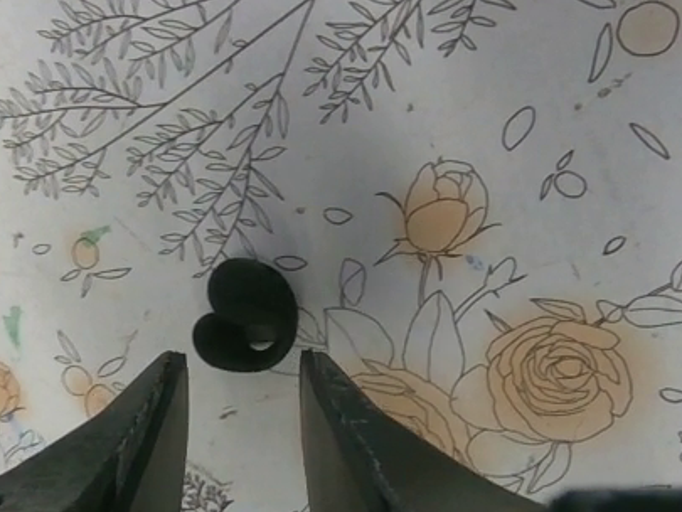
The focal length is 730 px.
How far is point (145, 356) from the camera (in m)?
0.19
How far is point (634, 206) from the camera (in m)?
0.13
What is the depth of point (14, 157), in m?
0.19
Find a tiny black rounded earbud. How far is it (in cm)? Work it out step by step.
Location: (243, 336)
Edge pixels: (233, 371), (265, 264)
Size in the image = sqrt((265 - 233)^2 + (371 - 264)^2) = 112 px
Actual size ≈ 2.5 cm
Depth = focal length * actual size / size in the image = 730 * 2.5 / 112 = 16.3 cm
